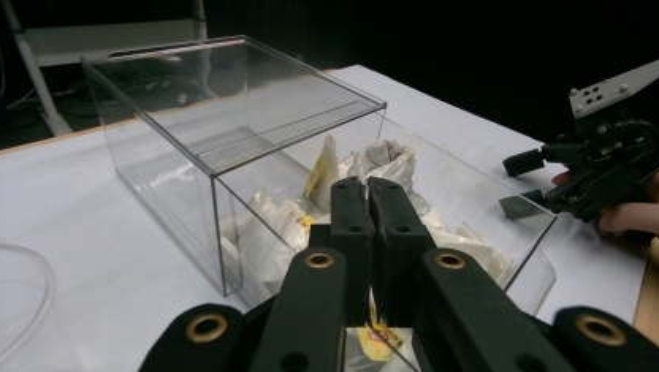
depth order the box seen at (232,146) vs the surface at (127,282) - farther:
the surface at (127,282)
the surface at (585,102) depth from viewpoint:
0.305m
the surface at (303,238) depth value:
0.204m
the surface at (525,190) behind the surface at (476,219) (depth):
0.154m
the surface at (103,170) depth from viewpoint:
0.335m
